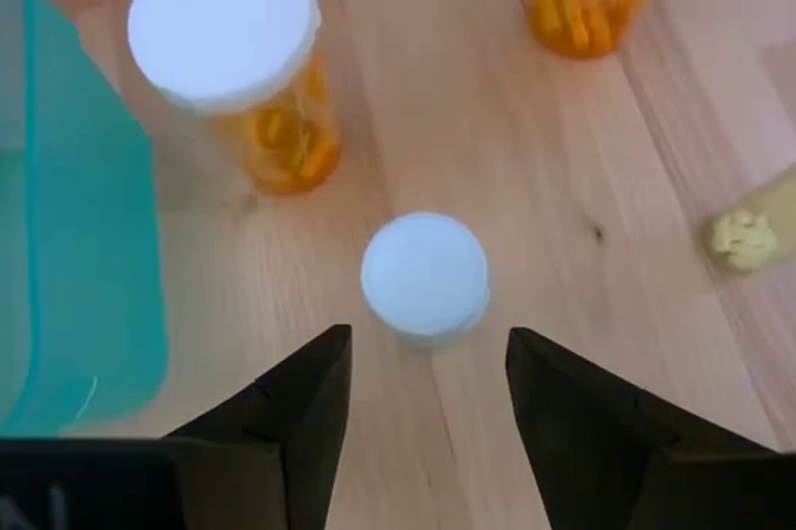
Q1. what's the x/y/z offset of the small bottle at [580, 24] from the fingertips in cm? camera axes: x right, y up, z forward
A1. (5.8, 10.5, 5.8)

